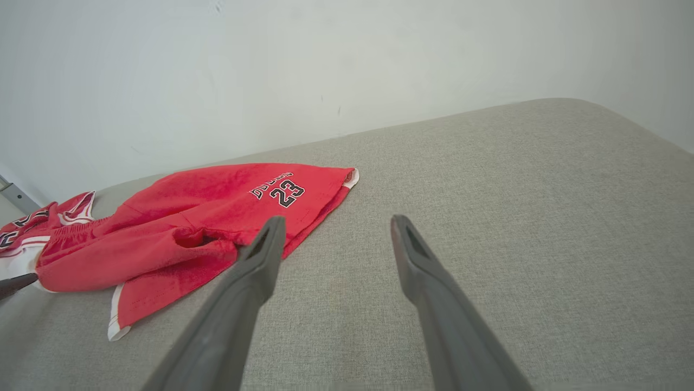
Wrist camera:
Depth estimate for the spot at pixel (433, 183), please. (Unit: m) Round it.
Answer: Approx. 0.29 meters.
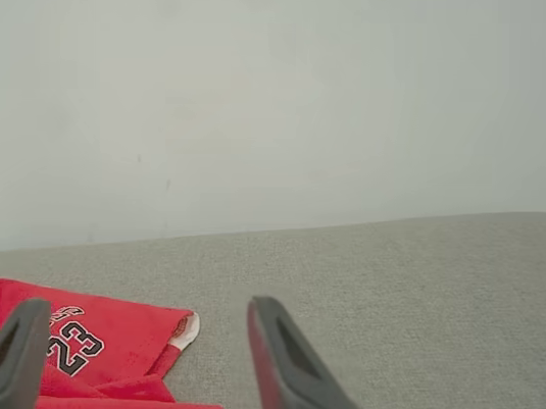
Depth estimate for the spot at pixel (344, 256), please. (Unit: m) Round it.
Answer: Approx. 0.44 meters.
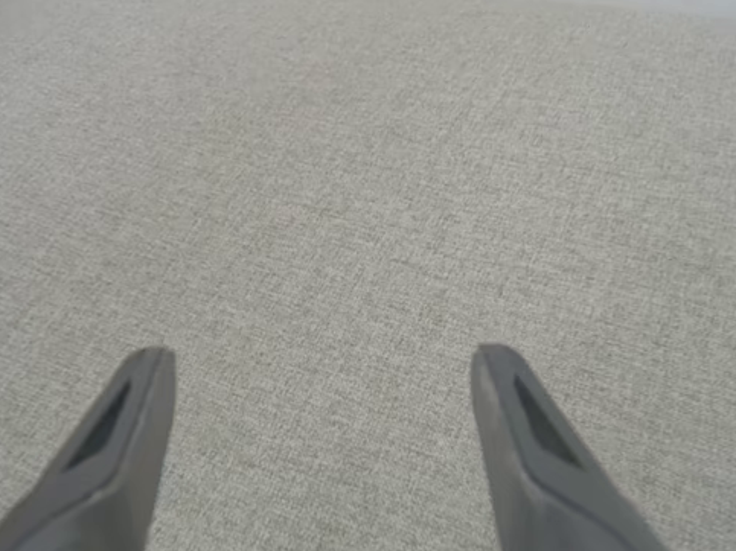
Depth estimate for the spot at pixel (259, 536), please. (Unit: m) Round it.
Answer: Approx. 0.18 meters.
